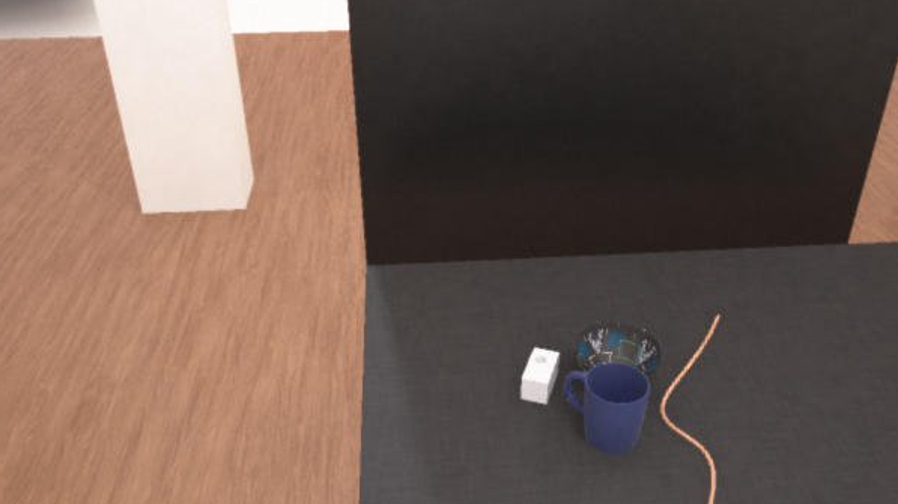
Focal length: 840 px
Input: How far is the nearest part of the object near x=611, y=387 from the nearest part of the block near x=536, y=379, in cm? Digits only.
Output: 2.6
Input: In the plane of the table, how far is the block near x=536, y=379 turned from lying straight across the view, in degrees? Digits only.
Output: 71
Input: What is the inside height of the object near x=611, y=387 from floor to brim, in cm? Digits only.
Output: 8.0
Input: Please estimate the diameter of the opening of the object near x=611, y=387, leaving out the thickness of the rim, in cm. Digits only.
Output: 7.2
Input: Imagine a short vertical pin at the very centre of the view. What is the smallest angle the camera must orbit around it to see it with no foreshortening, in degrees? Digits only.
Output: 31
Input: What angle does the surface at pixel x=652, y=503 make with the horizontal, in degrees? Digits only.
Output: 0
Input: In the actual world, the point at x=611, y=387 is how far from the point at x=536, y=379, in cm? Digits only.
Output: 9.5
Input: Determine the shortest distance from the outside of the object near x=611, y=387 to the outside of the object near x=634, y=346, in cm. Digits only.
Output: 0.9
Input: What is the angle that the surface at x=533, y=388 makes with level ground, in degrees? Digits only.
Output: 89
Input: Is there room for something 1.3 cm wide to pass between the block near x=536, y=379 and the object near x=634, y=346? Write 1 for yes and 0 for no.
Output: 1
